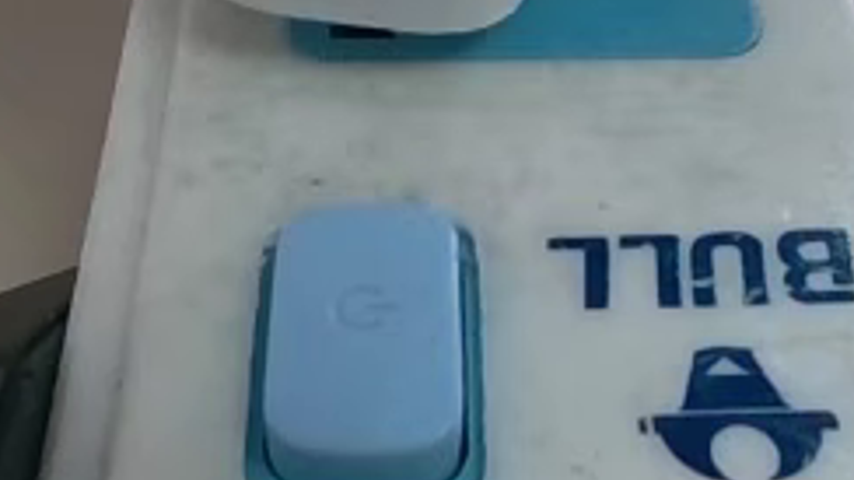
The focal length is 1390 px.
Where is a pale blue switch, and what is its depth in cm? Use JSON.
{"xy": [362, 390], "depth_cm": 7.7}
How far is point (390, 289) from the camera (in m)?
0.082
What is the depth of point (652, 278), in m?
0.086
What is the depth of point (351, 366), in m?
0.078
